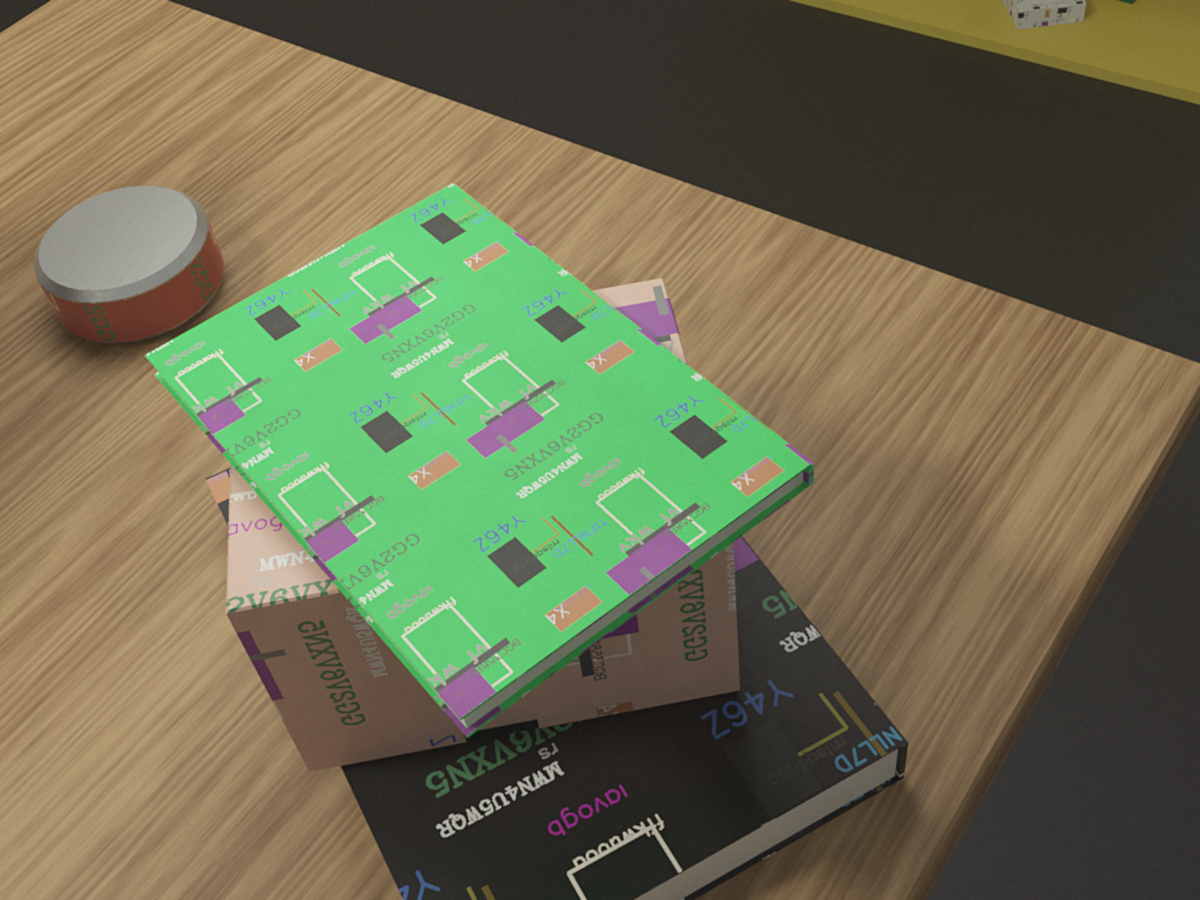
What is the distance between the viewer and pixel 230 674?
21.40 inches

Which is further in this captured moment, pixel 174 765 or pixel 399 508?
pixel 174 765

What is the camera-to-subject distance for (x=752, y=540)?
0.561 meters

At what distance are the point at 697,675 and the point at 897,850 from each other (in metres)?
0.089

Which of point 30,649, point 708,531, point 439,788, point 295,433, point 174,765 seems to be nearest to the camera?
point 708,531

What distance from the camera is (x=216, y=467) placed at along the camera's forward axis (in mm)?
617

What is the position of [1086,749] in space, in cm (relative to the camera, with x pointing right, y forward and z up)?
(39.6, 113.7, -24.4)

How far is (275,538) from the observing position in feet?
1.397

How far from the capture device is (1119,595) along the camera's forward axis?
4.037ft

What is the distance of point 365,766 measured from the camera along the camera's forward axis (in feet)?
1.581

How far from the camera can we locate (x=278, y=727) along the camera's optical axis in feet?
1.725

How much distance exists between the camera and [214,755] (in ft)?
1.708

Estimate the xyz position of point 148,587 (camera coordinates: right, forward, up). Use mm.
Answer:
(-186, 576, -57)

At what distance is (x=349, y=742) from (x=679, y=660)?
0.377ft

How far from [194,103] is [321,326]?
397mm

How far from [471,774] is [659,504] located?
5.21 inches

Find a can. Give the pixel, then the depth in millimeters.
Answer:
(129, 264), 661 millimeters

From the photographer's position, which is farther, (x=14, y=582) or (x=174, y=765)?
(x=14, y=582)
